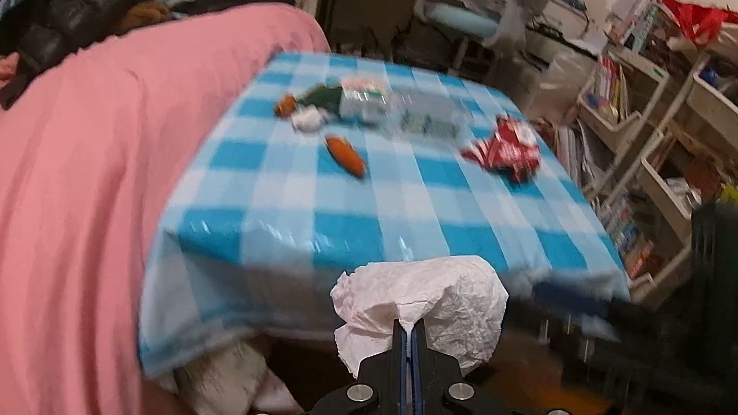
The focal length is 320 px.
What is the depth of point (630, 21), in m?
0.637
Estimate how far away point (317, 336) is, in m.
0.294
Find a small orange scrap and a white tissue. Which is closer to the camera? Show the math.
Small orange scrap: pixel (340, 147), depth ≈ 30.9 cm
White tissue: pixel (460, 298), depth ≈ 13.2 cm
Comparison: 13.2 < 30.9
Closer to the camera: white tissue
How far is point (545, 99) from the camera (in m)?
1.011
